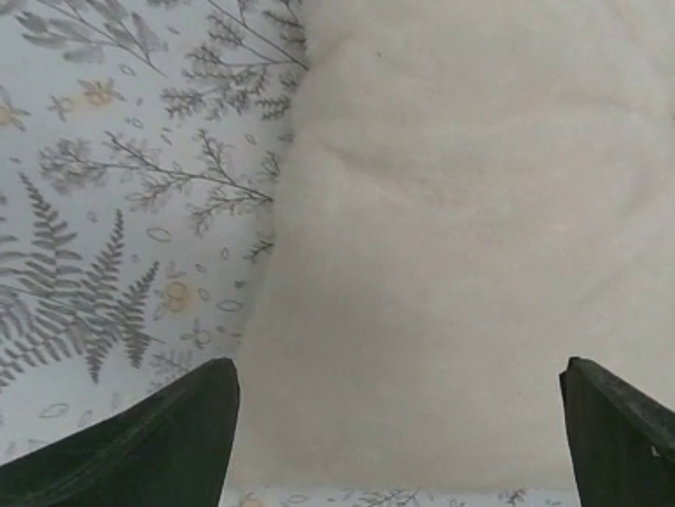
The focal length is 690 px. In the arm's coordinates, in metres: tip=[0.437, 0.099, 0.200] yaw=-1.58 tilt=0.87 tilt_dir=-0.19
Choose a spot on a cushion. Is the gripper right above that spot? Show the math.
Cushion: pixel (628, 112)
Spot straight below the gripper: (344, 330)
Gap right in the picture ≈ 0.109 m
Gap up in the picture ≈ 0.084 m
Picture right, in the arm's axes = (cos(yaw), sin(yaw)) = (cos(-1.58), sin(-1.58)) = (-0.009, -1.000)
Picture up, in the arm's axes = (-sin(yaw), cos(yaw)) = (1.000, -0.009)
Move = gap right · picture right + gap up · picture up = 0.109 · (-0.009, -1.000) + 0.084 · (1.000, -0.009) = (0.083, -0.110) m
Goal = tip + move = (0.437, 0.099) + (0.083, -0.110) = (0.520, -0.011) m
Distance to move = √(0.083² + (-0.110)²) = 0.138 m
Lined up (within 0.02 m)? 0.138 ≥ 0.02, so no
